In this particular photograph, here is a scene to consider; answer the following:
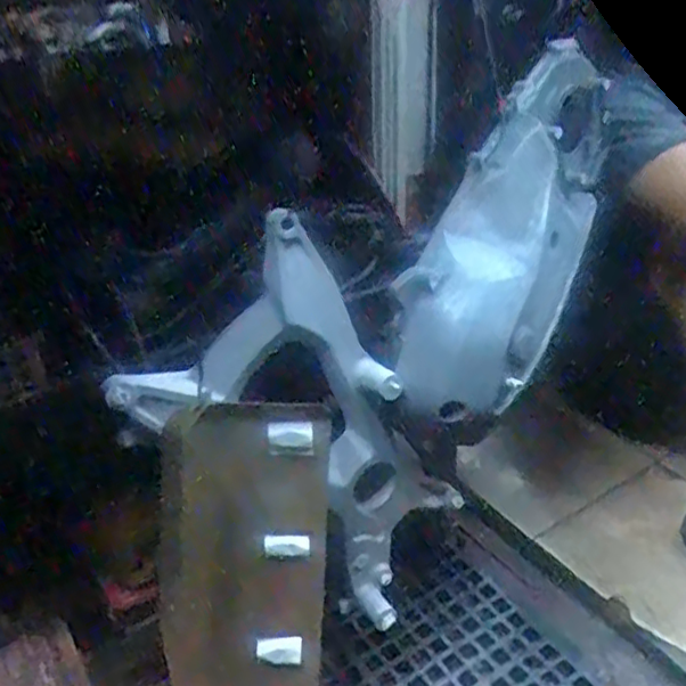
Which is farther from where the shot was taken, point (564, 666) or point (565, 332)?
point (565, 332)

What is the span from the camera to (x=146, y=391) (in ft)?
1.938

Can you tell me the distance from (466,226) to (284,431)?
265 millimetres

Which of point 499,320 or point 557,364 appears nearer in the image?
point 499,320

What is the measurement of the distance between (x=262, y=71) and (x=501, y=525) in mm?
651

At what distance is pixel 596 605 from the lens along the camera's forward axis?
88.2cm

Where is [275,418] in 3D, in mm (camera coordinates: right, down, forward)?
(-55, 61, 586)

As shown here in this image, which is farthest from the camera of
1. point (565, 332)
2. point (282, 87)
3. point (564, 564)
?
point (565, 332)

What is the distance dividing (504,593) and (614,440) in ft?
1.097

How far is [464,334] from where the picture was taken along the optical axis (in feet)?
2.190

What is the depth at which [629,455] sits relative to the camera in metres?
1.086

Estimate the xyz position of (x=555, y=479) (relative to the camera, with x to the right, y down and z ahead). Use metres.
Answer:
(0.314, 0.201, 1.073)

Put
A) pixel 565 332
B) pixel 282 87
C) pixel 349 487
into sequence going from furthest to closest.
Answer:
pixel 565 332
pixel 349 487
pixel 282 87

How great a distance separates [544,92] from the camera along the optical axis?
0.715 meters

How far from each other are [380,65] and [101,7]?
498 mm

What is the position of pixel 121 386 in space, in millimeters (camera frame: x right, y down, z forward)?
(-174, 34, 569)

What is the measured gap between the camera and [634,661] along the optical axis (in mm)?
830

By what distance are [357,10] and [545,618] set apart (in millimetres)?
725

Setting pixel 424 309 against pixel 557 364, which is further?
pixel 557 364

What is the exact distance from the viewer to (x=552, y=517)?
99.4cm

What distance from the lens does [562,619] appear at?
2.880ft

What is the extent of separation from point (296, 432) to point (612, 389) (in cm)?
65.5

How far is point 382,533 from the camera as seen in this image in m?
0.753
